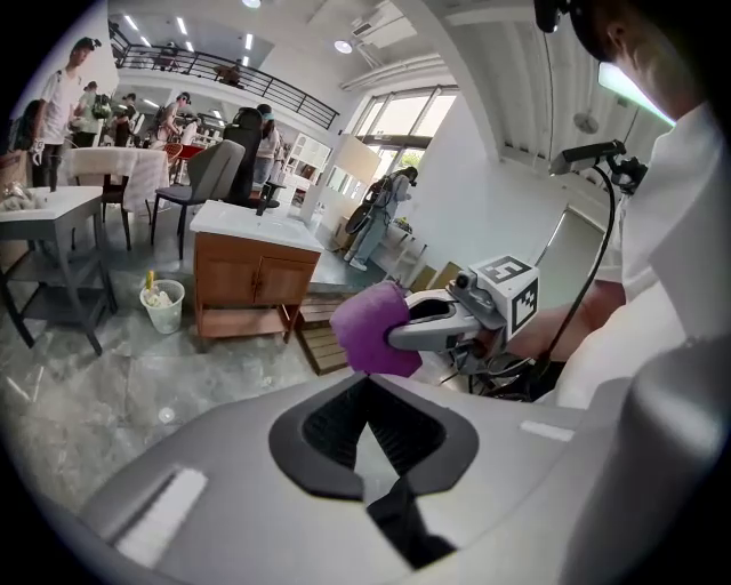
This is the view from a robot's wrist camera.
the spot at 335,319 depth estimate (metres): 0.19
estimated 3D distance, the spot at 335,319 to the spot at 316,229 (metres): 3.43
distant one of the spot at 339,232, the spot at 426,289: spot at 339,232
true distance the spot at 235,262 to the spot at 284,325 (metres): 0.66
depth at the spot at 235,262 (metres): 0.67
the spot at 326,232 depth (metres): 3.34
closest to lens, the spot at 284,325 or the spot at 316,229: spot at 284,325
